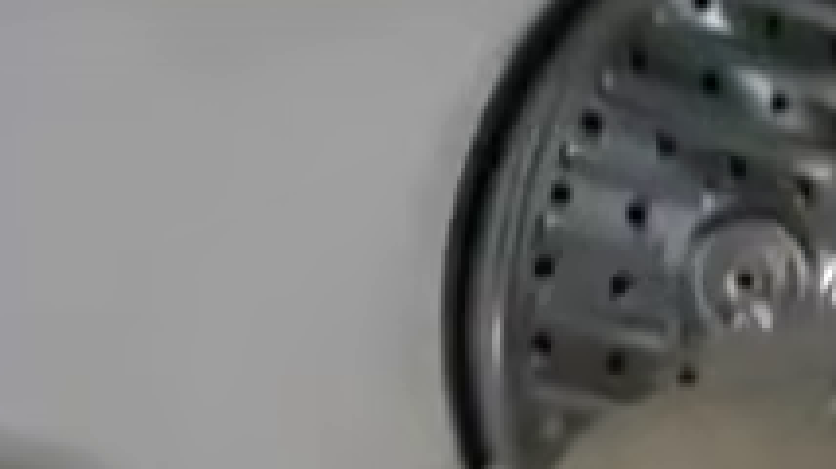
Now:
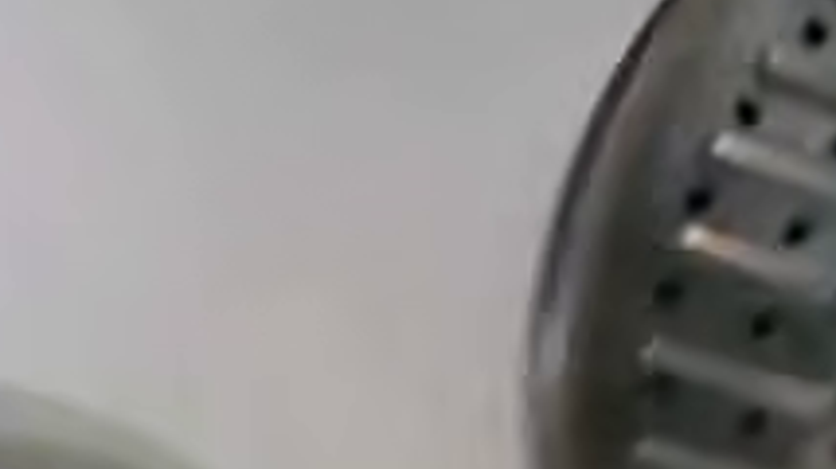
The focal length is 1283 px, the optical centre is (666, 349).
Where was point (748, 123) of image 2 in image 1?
[593, 132]
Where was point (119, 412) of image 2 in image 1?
[23, 424]
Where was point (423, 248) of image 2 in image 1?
[290, 254]
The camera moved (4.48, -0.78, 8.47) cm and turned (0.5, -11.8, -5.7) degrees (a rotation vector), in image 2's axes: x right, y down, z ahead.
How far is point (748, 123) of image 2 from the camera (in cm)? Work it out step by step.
In image 1: (593, 132)
Lens distortion: small
Without the rotation = (593, 132) rotated by (-0.5, 11.8, 5.7) degrees = (880, 148)
Disparity in x = 880 - 748 = 132 px
Pixels from centre = 880 - 666 = 214 px
Depth = (focal length × move right - pixels from centre × move ahead) / disparity = (1283 × 4.48 - 214 × 8.47) / 132 = (5747.84 - 1812.58) / 132 = 3935.26 / 132 = 29.8 cm
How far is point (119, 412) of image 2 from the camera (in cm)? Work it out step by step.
In image 1: (23, 424)
Lens distortion: small
Without the rotation = (23, 424) rotated by (-0.5, 11.8, 5.7) degrees = (322, 382)
Disparity in x = 322 - 119 = 203 px
Pixels from centre = 322 - 666 = -344 px
Depth = (focal length × move right - pixels from centre × move ahead) / disparity = (1283 × 4.48 - (-344) × 8.47) / 203 = (5747.84 - (-2913.68)) / 203 = 8661.52 / 203 = 42.7 cm
